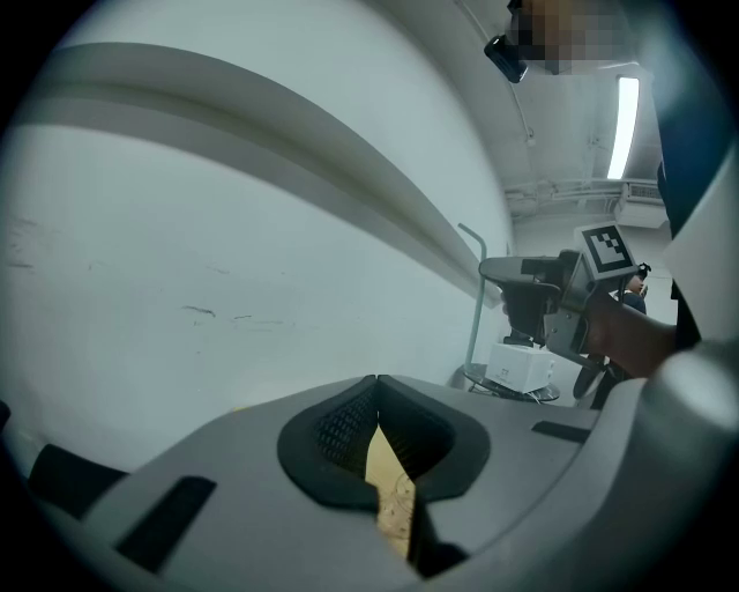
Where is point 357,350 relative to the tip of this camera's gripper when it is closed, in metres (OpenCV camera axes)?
(-0.059, 0.149, 0.494)

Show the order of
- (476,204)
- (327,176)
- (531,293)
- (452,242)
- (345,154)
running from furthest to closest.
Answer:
1. (476,204)
2. (452,242)
3. (327,176)
4. (345,154)
5. (531,293)

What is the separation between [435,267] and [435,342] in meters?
0.446

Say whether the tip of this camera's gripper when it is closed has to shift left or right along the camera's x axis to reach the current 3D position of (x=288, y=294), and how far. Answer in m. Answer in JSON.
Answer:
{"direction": "left", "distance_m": 0.227}

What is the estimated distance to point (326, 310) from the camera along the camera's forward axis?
1.677 ft

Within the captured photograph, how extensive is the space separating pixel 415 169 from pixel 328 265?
1.378ft

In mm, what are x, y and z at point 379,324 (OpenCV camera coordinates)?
(30, 116, 663)

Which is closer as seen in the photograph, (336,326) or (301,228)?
(301,228)

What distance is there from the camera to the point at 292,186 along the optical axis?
405 millimetres

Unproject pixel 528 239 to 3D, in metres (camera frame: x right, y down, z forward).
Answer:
(2.549, -0.887, 2.206)

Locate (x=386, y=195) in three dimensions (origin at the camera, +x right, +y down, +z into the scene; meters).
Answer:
(0.053, -0.359, 0.586)

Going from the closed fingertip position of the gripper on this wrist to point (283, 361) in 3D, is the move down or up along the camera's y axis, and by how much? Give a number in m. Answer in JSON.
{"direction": "down", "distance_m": 0.131}

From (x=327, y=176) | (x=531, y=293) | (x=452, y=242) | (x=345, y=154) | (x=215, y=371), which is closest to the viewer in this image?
(x=531, y=293)

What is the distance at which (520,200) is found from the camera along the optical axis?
1.944 m

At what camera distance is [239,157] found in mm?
301

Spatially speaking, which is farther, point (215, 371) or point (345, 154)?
point (345, 154)

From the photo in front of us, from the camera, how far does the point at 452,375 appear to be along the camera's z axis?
125.4cm

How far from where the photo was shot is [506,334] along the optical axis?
248.8cm

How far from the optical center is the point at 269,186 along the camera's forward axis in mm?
366

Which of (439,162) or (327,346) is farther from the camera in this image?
(439,162)

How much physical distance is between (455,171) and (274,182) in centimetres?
82.0

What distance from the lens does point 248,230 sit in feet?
1.155

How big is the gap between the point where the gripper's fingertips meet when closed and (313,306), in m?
0.413

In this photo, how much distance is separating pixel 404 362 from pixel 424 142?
946 millimetres

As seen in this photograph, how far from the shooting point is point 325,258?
494mm

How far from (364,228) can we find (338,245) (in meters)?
0.122

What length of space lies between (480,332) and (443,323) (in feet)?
3.097
